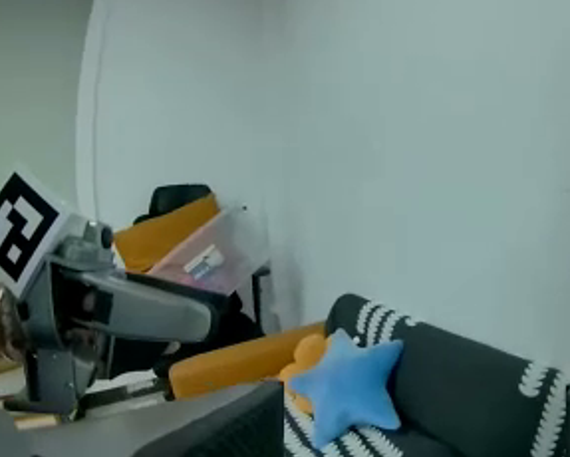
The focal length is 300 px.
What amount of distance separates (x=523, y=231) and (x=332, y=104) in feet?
2.899

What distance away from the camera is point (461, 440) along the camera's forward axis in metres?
0.519

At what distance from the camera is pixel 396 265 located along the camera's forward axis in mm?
862

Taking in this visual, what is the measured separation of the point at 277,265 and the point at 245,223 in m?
0.418

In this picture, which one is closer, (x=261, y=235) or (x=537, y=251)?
(x=537, y=251)

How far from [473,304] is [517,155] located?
0.364m

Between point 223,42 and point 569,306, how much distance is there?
6.754 ft

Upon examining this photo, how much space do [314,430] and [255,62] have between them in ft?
6.134

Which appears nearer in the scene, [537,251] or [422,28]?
[537,251]

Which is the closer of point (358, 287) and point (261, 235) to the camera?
point (358, 287)

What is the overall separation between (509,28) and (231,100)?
1550 millimetres

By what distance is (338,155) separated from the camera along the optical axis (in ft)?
3.674

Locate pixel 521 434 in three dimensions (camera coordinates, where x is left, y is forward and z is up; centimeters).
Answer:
(-42.5, 39.3, -42.4)

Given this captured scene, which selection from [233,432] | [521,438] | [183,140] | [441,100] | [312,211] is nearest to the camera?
[233,432]

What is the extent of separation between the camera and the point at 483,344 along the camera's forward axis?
1.833ft

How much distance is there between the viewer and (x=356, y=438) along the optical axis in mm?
685

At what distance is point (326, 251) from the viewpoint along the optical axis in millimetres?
1269

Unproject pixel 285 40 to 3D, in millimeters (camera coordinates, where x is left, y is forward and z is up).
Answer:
(63, 1582, 1019)

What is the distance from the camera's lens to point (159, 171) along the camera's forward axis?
168.7 centimetres

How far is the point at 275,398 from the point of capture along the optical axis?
83 millimetres

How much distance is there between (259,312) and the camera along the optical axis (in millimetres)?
1565

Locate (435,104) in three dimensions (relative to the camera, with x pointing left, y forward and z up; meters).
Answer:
(-0.354, 0.660, 0.323)

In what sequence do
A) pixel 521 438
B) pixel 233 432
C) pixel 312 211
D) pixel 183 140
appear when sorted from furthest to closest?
pixel 183 140, pixel 312 211, pixel 521 438, pixel 233 432
